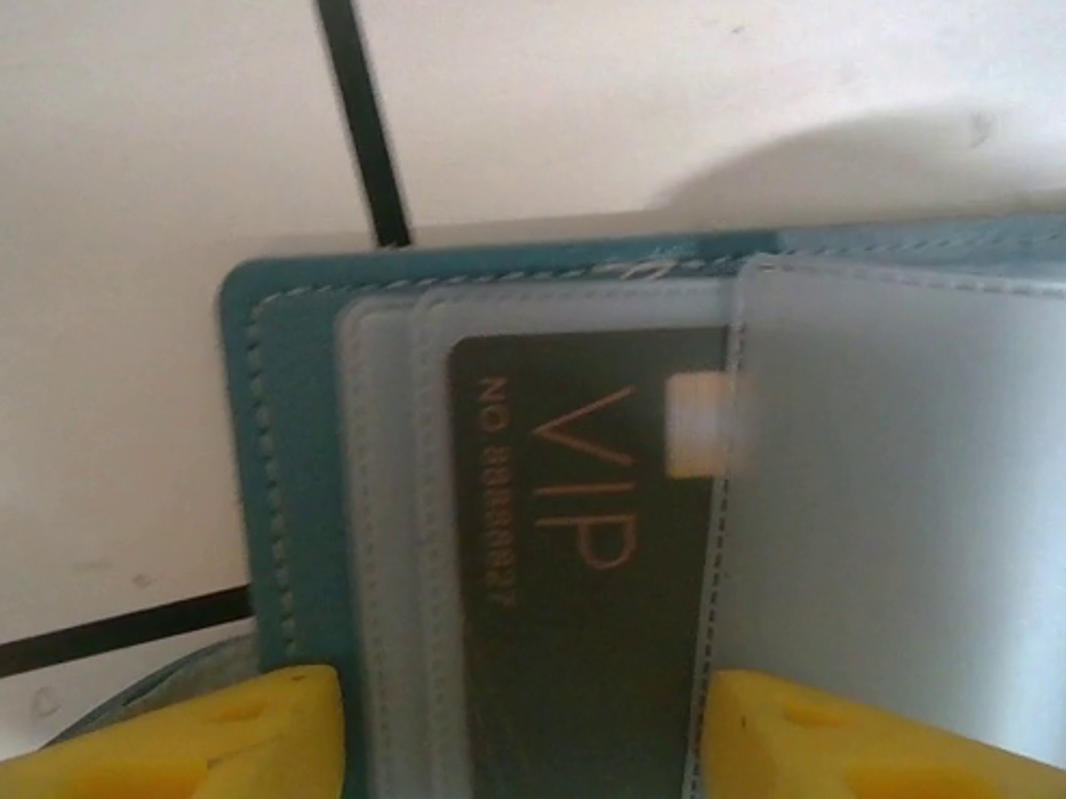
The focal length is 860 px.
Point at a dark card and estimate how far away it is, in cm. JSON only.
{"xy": [583, 538], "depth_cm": 9.1}
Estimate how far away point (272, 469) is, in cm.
8.9
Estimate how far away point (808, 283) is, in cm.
8.6
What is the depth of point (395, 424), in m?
0.087
